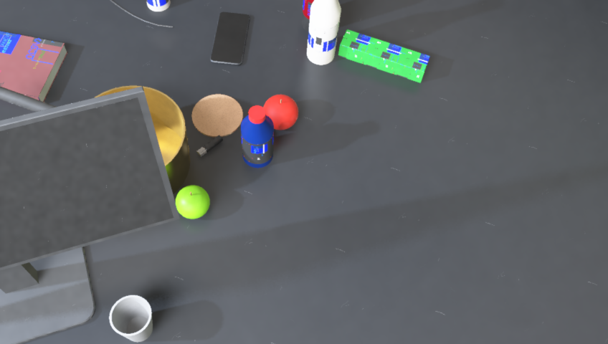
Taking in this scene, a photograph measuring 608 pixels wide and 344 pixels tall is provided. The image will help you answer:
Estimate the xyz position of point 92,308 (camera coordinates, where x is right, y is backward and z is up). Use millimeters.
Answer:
(-358, -1076, -232)

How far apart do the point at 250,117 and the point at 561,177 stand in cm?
63.1

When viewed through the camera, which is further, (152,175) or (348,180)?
(348,180)

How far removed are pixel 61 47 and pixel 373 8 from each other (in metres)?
0.688

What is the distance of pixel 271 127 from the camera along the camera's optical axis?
115.5 centimetres

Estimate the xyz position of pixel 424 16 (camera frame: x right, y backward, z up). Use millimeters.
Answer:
(276, -1451, 355)

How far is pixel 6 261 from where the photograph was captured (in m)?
0.967

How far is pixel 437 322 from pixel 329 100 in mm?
497

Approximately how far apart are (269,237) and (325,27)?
434mm

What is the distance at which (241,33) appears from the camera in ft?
4.554

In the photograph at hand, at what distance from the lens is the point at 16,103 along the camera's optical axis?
44.48 inches

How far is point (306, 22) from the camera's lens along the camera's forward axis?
4.561ft

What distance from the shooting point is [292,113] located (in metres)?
1.239

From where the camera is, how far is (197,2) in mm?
1436

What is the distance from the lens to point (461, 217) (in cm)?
120.8

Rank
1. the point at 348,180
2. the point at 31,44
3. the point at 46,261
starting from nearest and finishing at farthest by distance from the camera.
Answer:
the point at 46,261 < the point at 348,180 < the point at 31,44

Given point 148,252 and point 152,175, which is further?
point 148,252
